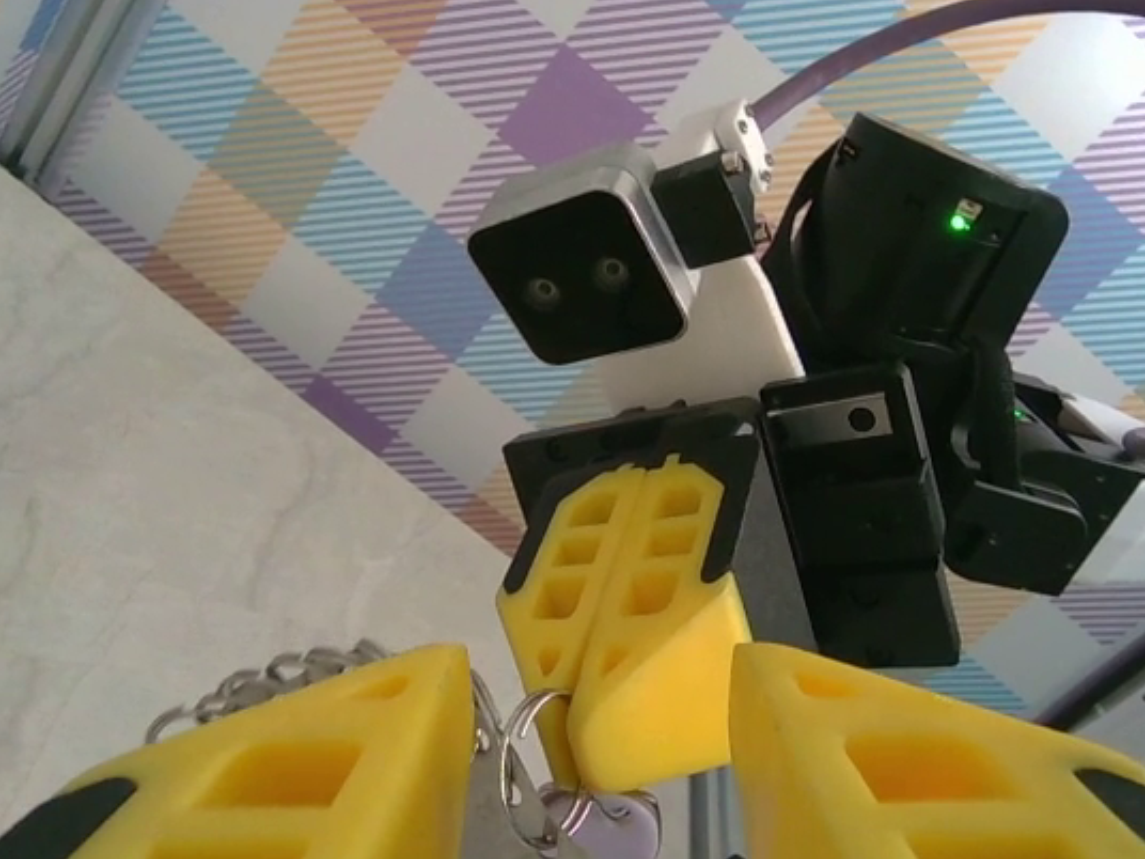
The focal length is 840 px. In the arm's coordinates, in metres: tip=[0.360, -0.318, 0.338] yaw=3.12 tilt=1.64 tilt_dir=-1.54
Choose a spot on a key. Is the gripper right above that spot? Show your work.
Key: pixel (614, 832)
Going straight down, the gripper lands: below the image
Error right in the image: about 0.039 m
Error up in the image: about 0.032 m
Image right, in the arm's axes = (cos(yaw), sin(yaw)) = (cos(3.12), sin(3.12)) = (-1.000, 0.022)
Image up, in the arm's axes = (-sin(yaw), cos(yaw)) = (-0.022, -1.000)
Move = error right * image right + error up * image up = 0.039 * (-1.000, 0.022) + 0.032 * (-0.022, -1.000) = (-0.040, -0.031) m
Goal = tip + move = (0.360, -0.318) + (-0.040, -0.031) = (0.320, -0.349) m
Distance to move = sqrt((-0.040)^2 + (-0.031)^2) = 0.051 m
Lined up (within 0.02 m)? 0.051 >= 0.02, so no
